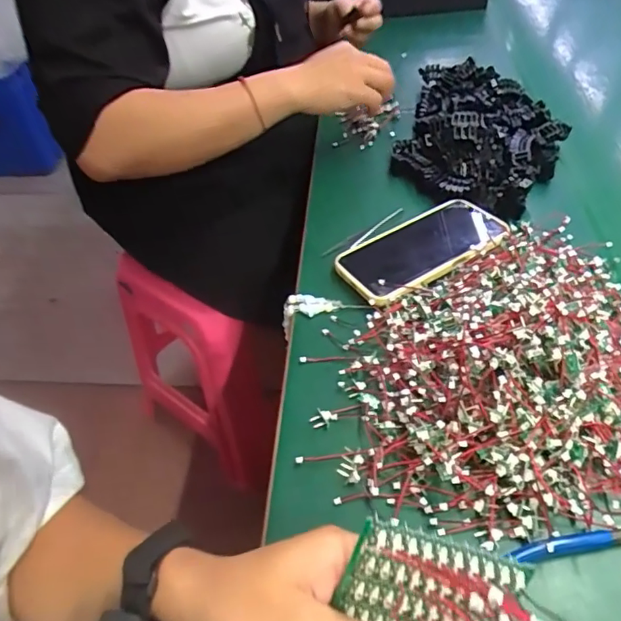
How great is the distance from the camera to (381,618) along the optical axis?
266 millimetres

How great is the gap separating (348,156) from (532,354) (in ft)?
1.356

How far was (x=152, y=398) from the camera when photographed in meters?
1.161

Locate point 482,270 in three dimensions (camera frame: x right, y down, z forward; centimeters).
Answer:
(15.7, -3.6, 47.1)

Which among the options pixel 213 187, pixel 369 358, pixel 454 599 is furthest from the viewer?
pixel 213 187

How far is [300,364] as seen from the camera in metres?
0.441

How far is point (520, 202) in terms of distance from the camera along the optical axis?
1.756ft

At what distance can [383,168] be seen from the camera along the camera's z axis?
0.638 m

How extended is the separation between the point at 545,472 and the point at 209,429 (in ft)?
2.799

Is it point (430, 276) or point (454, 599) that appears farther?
point (430, 276)

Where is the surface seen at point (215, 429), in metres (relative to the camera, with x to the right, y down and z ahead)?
(-0.200, 0.251, 1.087)

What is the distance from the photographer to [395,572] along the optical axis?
0.254 m

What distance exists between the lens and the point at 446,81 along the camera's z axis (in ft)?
2.469

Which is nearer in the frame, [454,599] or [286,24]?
[454,599]

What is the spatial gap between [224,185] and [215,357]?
32.7cm

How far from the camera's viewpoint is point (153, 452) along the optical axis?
4.017ft

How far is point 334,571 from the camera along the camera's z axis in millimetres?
264

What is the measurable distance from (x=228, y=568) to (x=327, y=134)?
0.600m

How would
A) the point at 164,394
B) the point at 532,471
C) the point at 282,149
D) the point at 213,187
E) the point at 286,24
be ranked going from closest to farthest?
the point at 532,471
the point at 286,24
the point at 282,149
the point at 213,187
the point at 164,394

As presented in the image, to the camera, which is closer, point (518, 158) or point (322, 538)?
point (322, 538)

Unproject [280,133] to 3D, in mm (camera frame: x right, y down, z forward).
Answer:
(-47, -276, 805)

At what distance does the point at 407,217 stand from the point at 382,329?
6.47 inches

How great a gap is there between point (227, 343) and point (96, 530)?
1.862 ft
